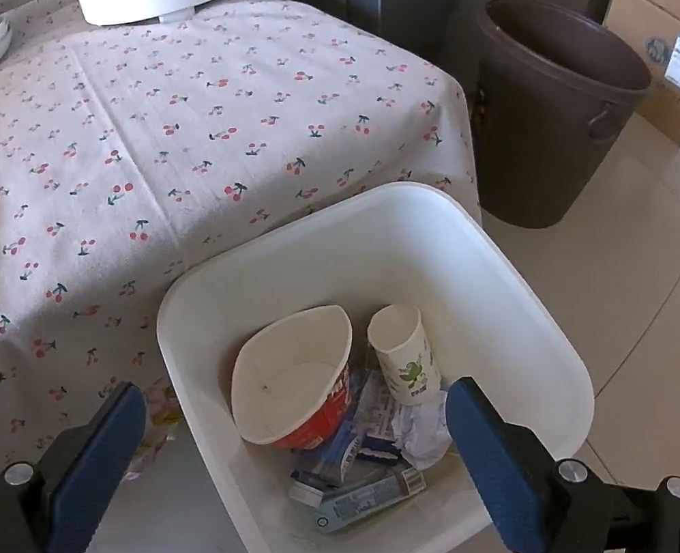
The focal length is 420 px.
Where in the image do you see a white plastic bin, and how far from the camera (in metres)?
[524, 295], 0.259 metres

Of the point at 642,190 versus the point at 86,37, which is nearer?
the point at 86,37

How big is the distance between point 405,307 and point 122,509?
1.323 ft

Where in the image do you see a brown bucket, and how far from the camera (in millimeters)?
[551,111], 427 millimeters

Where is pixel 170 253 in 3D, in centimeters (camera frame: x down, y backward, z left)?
(-1.3, -21.9, 9.3)

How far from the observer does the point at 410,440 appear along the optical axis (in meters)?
0.382

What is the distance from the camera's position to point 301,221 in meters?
0.282

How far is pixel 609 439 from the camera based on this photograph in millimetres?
451

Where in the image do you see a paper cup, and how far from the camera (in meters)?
[404, 357], 0.358 meters

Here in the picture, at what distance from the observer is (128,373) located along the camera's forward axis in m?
0.265

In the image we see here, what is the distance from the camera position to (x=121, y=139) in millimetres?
255

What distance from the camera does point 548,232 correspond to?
62.4 cm

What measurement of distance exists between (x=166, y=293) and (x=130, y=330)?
1.35 inches

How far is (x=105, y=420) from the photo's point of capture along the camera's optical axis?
0.266 feet

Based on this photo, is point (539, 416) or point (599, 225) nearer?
point (539, 416)

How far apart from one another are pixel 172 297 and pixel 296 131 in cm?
13.0

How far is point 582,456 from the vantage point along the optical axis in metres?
0.443

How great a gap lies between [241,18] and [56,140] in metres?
0.238

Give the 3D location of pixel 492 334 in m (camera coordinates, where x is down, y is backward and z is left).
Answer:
(0.043, -0.303, -0.116)

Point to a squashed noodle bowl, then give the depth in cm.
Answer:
[292, 371], 35.8 cm

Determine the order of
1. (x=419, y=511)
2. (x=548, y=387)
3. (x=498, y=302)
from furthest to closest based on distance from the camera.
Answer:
1. (x=419, y=511)
2. (x=498, y=302)
3. (x=548, y=387)
